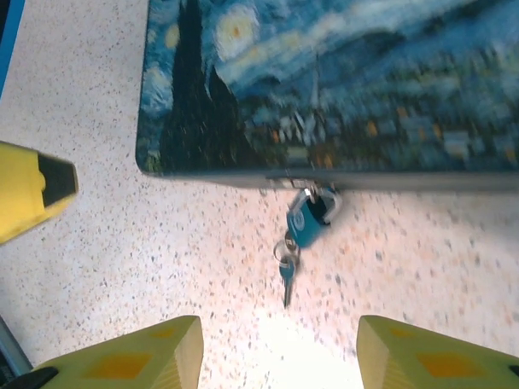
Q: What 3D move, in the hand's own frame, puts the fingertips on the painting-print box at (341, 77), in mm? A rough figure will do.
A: 21mm right; 62mm up; 53mm forward.
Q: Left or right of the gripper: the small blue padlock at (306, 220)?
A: Right.
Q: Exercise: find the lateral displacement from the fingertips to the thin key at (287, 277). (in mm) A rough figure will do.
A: 6mm right.
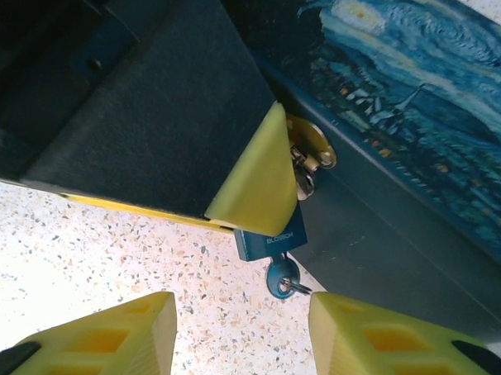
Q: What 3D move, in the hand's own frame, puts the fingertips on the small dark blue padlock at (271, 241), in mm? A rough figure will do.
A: 10mm right; 10mm up; 19mm forward.
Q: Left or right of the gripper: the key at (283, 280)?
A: Right.
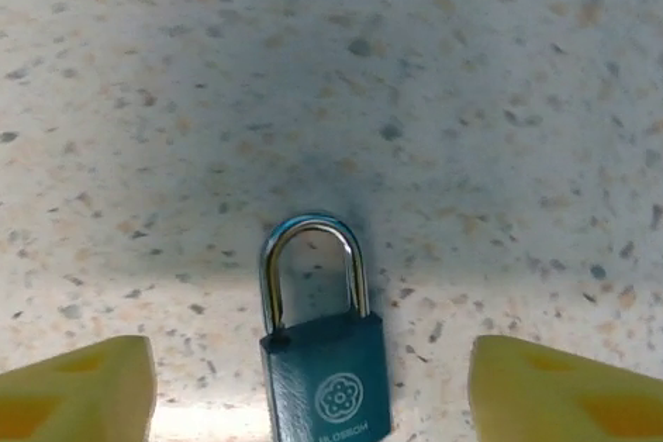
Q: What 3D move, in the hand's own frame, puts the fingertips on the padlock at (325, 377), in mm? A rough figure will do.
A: 3mm right; 14mm down; 9mm forward.
